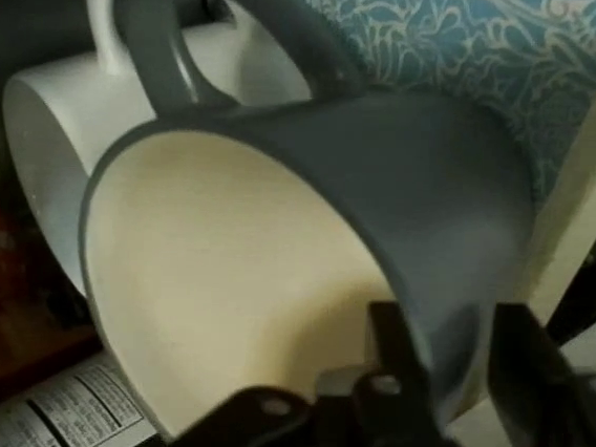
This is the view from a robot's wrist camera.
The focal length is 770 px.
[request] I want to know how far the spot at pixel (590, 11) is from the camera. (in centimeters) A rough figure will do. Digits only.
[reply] 19
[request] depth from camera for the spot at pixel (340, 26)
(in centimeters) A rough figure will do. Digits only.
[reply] 27
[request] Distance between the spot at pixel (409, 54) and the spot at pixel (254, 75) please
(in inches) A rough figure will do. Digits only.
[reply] 2
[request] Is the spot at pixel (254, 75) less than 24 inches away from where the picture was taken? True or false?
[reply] true
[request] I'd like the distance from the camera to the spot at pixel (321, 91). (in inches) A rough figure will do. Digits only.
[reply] 9
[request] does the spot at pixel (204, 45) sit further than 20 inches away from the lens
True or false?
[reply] false
